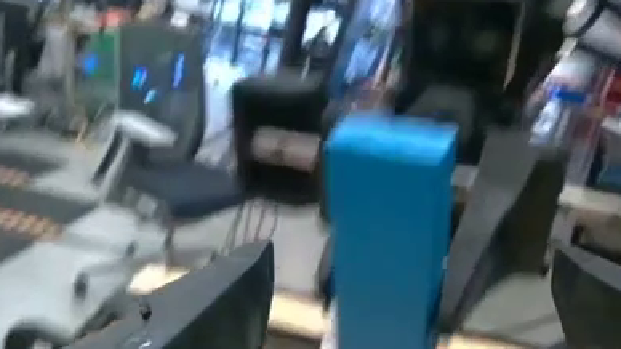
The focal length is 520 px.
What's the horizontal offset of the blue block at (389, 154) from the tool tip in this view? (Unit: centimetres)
left by 0.6

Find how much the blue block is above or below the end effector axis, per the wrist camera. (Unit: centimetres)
up by 1.9

